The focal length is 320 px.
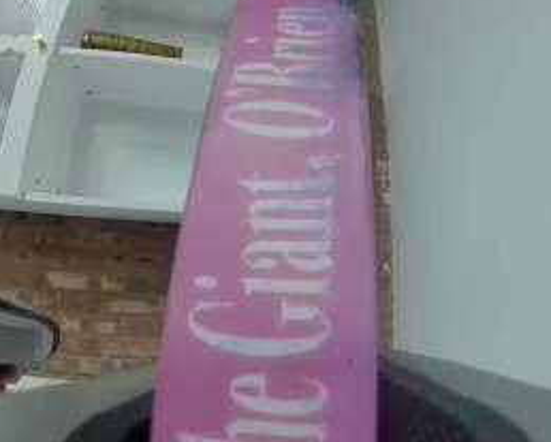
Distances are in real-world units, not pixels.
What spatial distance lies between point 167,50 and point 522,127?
2.765 ft

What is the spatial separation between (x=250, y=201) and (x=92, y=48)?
76.3cm

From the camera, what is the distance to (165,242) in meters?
0.908

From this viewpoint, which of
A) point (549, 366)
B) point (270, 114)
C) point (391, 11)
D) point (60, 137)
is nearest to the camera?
point (270, 114)

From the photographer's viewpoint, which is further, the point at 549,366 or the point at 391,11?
the point at 391,11

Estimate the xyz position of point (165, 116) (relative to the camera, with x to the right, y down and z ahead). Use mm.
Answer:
(-316, -293, 873)

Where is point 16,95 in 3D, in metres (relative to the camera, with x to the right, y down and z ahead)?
(-0.533, -0.242, 0.539)

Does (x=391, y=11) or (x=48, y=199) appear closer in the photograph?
(x=48, y=199)

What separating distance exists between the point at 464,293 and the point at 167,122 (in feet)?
3.077

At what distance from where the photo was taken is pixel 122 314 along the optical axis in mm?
856

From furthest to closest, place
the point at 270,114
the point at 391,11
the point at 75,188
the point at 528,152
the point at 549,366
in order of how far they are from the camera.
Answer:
the point at 391,11 → the point at 75,188 → the point at 528,152 → the point at 549,366 → the point at 270,114

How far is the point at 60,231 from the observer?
829mm

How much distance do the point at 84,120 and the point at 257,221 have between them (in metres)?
0.944

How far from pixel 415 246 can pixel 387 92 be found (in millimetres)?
609

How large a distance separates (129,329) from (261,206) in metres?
0.935

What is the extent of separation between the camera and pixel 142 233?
35.14 inches

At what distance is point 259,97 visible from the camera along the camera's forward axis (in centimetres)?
8.2

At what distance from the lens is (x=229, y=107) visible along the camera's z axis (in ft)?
0.269

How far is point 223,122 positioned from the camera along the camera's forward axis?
81 mm

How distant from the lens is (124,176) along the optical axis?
2.724ft

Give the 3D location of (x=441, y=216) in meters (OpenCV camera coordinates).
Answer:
(0.480, -0.007, 0.869)

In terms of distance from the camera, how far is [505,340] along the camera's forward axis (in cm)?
63.5

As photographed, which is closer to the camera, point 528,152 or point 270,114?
point 270,114
